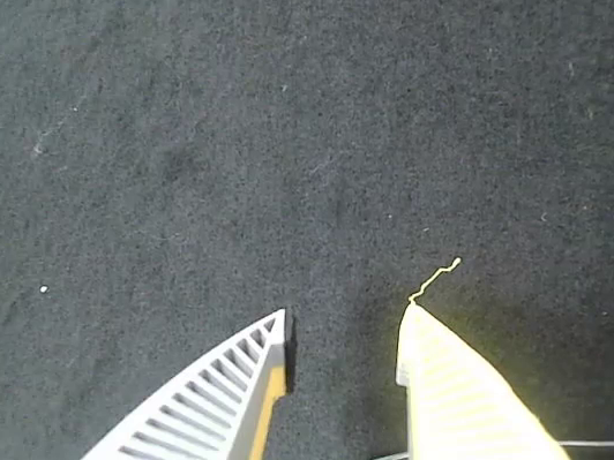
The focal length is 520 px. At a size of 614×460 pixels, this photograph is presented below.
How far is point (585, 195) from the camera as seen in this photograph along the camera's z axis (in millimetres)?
138

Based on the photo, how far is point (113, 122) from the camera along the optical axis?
0.183 meters

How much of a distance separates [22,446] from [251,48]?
14.7cm

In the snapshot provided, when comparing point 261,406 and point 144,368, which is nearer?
point 261,406

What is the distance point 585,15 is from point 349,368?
120mm

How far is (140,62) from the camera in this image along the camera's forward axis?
7.30 inches

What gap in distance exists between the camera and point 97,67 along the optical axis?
7.49 inches

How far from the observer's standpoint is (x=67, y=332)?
170 mm

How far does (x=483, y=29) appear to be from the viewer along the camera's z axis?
0.156m

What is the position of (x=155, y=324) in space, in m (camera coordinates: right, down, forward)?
(-0.047, 0.029, 0.163)

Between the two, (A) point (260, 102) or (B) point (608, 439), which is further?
(A) point (260, 102)

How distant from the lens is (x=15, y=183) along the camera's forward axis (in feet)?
0.619

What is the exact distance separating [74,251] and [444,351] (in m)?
0.127

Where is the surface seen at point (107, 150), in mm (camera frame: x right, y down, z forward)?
(-68, -27, 181)

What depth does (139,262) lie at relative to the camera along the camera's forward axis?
16.9 cm

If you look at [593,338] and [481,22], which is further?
[481,22]

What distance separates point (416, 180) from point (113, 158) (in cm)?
10.2

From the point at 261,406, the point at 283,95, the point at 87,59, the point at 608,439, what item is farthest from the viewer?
the point at 87,59

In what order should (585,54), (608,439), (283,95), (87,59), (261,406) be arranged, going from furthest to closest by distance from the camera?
(87,59) > (283,95) > (585,54) > (608,439) > (261,406)

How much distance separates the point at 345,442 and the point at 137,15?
15.9 cm

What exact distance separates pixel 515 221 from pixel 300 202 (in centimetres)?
6.1

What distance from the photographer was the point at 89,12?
0.646ft

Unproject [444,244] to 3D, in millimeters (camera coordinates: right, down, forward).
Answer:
(38, 4, 145)
